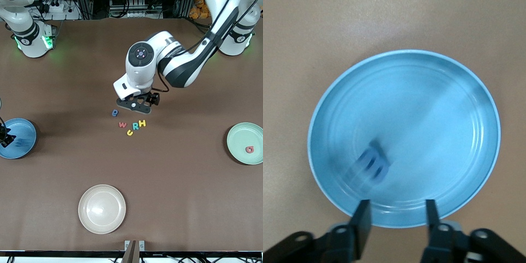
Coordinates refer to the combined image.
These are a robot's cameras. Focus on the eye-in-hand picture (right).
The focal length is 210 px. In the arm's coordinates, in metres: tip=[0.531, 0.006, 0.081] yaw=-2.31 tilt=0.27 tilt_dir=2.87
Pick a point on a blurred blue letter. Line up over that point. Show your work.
Blurred blue letter: at (370, 167)
Where the gripper would land: (392, 159)
Offset right in the image ≈ -0.025 m
Offset up in the image ≈ -0.005 m
Image right, in the arm's axes = (cos(yaw), sin(yaw)) = (cos(-2.31), sin(-2.31)) = (-0.674, -0.739)
Image up, in the arm's axes = (-sin(yaw), cos(yaw)) = (0.739, -0.674)
Move = offset right × image right + offset up × image up = -0.025 × (-0.674, -0.739) + (-0.005) × (0.739, -0.674) = (0.013, 0.022) m
New position = tip + move = (0.531, 0.006) + (0.013, 0.022) = (0.544, 0.028) m
Distance to move = √(0.013² + 0.022²) = 0.026 m
Lined up before the move (within 0.02 m)? 0.026 ≥ 0.02, so no
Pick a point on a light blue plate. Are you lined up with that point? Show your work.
Light blue plate: at (427, 109)
Where the gripper would land: (392, 159)
Offset right in the image ≈ 0.040 m
Offset up in the image ≈ 0.055 m
Image right, in the arm's axes = (cos(yaw), sin(yaw)) = (cos(-2.31), sin(-2.31)) = (-0.674, -0.739)
Image up, in the arm's axes = (-sin(yaw), cos(yaw)) = (0.739, -0.674)
Move = offset right × image right + offset up × image up = 0.040 × (-0.674, -0.739) + 0.055 × (0.739, -0.674) = (0.014, -0.067) m
New position = tip + move = (0.531, 0.006) + (0.014, -0.067) = (0.545, -0.061) m
Distance to move = √(0.014² + (-0.067)²) = 0.068 m
Lined up (within 0.02 m)? 0.068 ≥ 0.02, so no
